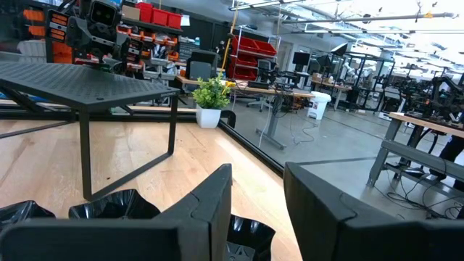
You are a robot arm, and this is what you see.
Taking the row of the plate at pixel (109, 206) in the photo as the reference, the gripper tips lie above it.
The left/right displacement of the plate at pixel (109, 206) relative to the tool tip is 6.7 in to the left.
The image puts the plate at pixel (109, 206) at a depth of 11.8 in.
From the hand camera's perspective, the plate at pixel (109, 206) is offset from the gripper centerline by 5.6 in down.
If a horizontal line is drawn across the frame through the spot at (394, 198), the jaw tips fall above it.
